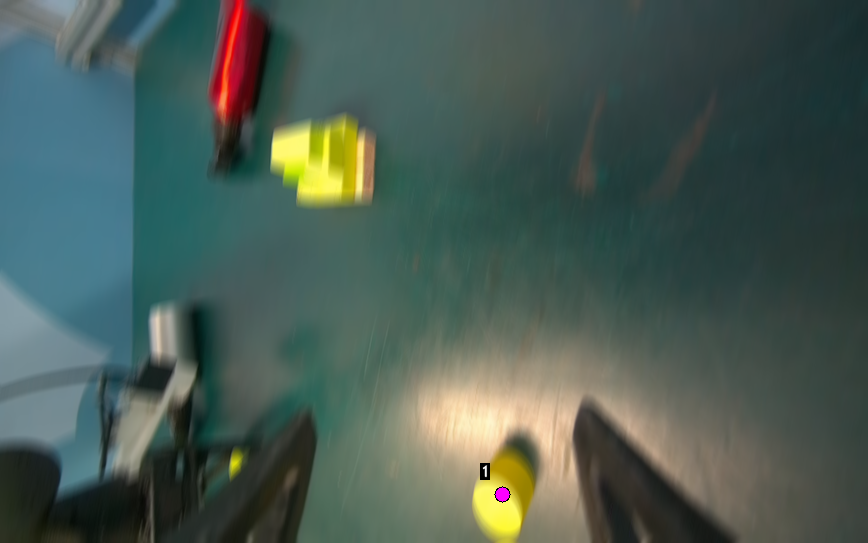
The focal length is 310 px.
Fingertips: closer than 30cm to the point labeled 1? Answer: Yes.
